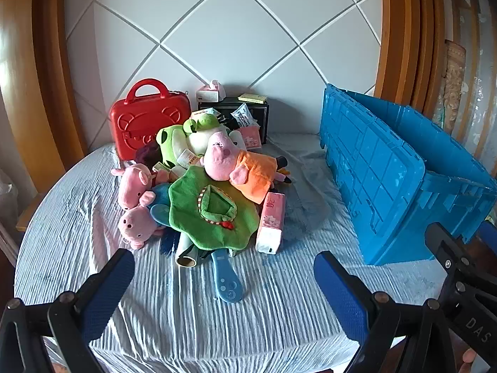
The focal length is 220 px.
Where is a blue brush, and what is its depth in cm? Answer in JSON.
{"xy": [227, 280], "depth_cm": 40.0}
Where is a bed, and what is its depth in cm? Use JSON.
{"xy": [188, 321], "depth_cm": 34.9}
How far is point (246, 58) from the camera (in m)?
0.788
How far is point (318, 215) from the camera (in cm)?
56.5
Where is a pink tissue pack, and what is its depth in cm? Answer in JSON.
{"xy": [271, 223], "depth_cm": 44.4}
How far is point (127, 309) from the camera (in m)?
0.354
